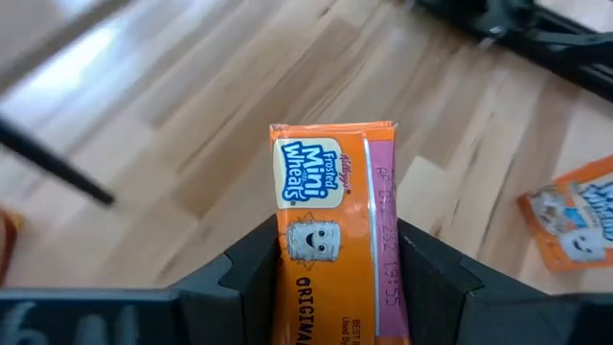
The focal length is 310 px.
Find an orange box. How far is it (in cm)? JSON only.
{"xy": [336, 230], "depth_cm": 8.5}
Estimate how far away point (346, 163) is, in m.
0.090
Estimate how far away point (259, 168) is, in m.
0.296
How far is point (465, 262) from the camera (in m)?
0.070
